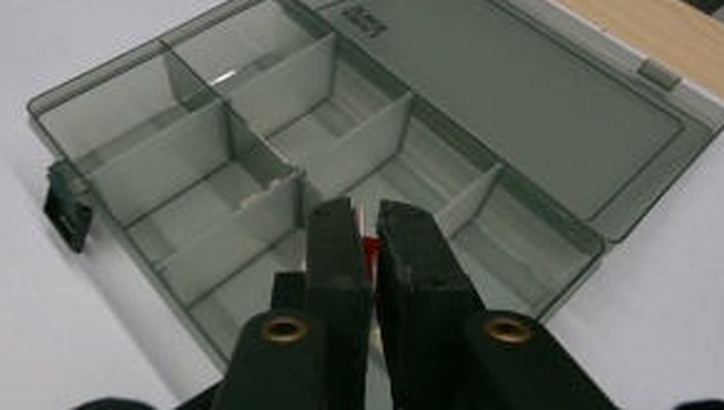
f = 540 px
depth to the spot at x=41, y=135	20 centimeters
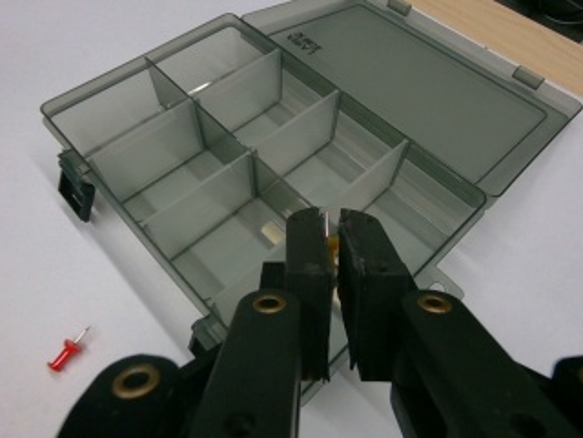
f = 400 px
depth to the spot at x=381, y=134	22 centimeters
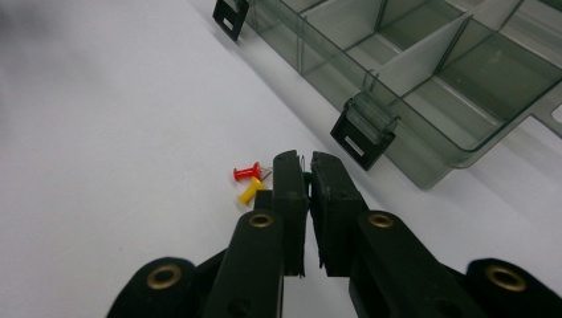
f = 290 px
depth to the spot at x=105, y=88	18 centimeters
